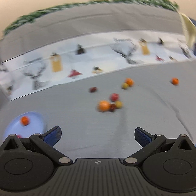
What's the depth of the plate at pixel [37, 122] in this frame? Use a full sentence. -> As far as I can tell, the plate at pixel [37, 122] is 38cm from the camera.
From this vantage point, how far off is the surface at [36, 71]? Use a full sentence. -> Looking through the camera, the surface at [36, 71] is about 65cm away.
which is deeper the surface at [157, 109] or the surface at [94, 98]
Use a full sentence. -> From the camera's viewpoint, the farther of the surface at [157, 109] and the surface at [94, 98] is the surface at [94, 98].
Which one's nearer, the surface at [30, 135] or the surface at [79, 42]? Use a full sentence. -> Between the surface at [30, 135] and the surface at [79, 42], the lens is nearest to the surface at [30, 135].
How far do you reckon the surface at [94, 98] is from the plate at pixel [37, 122]? Use a full sentence. -> As the crow flies, the surface at [94, 98] to the plate at pixel [37, 122] is 25cm.
Guess how far the surface at [93, 110] is from the lens. Use a full sentence. -> Seen from the camera, the surface at [93, 110] lies at a depth of 41cm.
the depth at the surface at [6, 130]? Use a full sentence. -> In camera coordinates, the surface at [6, 130] has a depth of 33cm.
If you stretched a string from the surface at [157, 109] straight to the surface at [30, 135], how long would it be? Use a full sentence. -> Between the surface at [157, 109] and the surface at [30, 135], the distance is 47cm.
